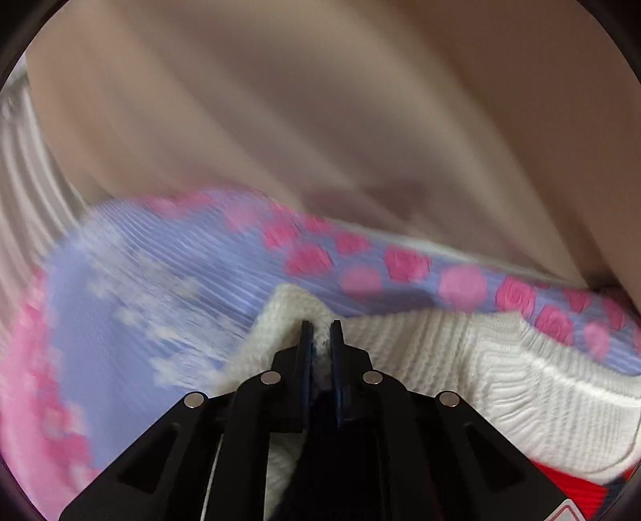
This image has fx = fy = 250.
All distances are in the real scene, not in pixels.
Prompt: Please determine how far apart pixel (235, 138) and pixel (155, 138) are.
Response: Roughly 9.8 cm in a straight line.

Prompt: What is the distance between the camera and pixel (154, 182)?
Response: It's about 22.4 cm away.

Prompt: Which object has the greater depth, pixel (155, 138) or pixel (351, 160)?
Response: That's pixel (155, 138).

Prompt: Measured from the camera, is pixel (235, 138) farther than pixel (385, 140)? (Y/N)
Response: Y

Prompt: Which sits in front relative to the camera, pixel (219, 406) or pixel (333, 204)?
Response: Looks like pixel (219, 406).

